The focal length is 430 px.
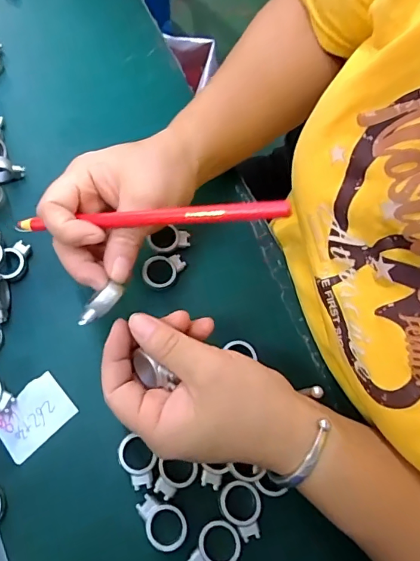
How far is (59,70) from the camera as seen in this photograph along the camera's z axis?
1.299 feet

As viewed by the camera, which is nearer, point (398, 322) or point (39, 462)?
point (398, 322)

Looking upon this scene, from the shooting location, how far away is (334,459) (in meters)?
0.235

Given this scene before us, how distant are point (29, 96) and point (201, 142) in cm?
20.4

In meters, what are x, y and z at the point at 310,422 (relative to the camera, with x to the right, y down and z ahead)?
(0.049, 0.072, 0.238)

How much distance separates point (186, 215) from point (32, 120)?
0.230 m

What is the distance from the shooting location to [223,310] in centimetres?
33.9

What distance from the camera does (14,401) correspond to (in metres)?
0.292

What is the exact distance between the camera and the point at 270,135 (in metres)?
0.348

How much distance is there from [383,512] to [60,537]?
0.621ft

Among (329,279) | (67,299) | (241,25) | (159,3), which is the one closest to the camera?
(329,279)

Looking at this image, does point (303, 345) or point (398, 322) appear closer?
point (398, 322)

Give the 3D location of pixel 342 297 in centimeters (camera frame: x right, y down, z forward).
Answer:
(7.3, 0.9, 27.0)

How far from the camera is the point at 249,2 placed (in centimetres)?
145.3

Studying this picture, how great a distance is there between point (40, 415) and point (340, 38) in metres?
0.329

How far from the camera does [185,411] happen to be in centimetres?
22.7

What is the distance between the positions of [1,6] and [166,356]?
0.409 metres

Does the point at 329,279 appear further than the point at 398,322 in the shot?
Yes

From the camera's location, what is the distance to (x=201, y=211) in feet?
0.783

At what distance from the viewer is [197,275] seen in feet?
1.122

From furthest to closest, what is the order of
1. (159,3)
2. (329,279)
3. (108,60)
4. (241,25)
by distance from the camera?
(241,25)
(159,3)
(108,60)
(329,279)

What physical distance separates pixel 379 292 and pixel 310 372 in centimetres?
10.3

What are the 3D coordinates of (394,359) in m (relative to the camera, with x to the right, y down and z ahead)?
(0.089, 0.039, 0.240)
